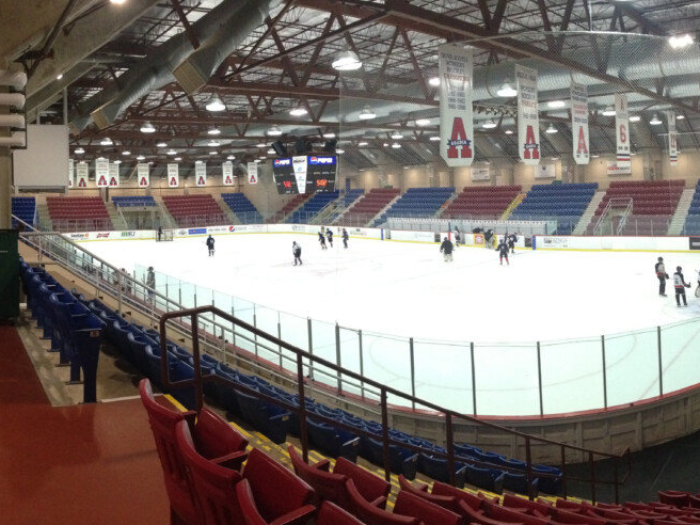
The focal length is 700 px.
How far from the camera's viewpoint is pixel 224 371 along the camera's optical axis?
788cm

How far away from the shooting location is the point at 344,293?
21.1m

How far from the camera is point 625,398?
1103 cm

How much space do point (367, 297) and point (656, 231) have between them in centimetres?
1226

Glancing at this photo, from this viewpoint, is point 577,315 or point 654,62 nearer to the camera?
point 654,62

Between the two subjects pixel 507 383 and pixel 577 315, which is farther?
pixel 577 315

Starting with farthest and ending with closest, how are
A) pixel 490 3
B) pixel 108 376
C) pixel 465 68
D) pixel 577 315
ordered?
1. pixel 490 3
2. pixel 577 315
3. pixel 465 68
4. pixel 108 376

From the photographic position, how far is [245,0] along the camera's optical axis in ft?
38.4

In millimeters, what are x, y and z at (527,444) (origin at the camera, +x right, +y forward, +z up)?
(1900, 7351, -1944)

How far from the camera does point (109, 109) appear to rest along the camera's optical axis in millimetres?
17481

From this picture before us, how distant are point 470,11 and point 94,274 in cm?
1410

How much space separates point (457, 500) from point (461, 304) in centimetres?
1570

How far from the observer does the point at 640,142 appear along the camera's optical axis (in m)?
19.9

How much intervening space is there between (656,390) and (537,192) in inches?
813

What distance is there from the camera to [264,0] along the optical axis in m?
11.7

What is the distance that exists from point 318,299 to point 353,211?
42.8ft

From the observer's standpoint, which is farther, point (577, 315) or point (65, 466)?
point (577, 315)

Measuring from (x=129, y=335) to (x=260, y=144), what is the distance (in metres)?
46.5

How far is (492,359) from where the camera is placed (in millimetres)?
10994

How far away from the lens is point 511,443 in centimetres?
1100

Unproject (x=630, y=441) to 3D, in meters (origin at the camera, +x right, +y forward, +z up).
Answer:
(4.50, 10.97, -2.87)

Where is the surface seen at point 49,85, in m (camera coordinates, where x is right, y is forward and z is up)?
(-7.69, 18.21, 4.53)

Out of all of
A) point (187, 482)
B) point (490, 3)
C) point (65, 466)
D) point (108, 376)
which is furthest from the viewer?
point (490, 3)
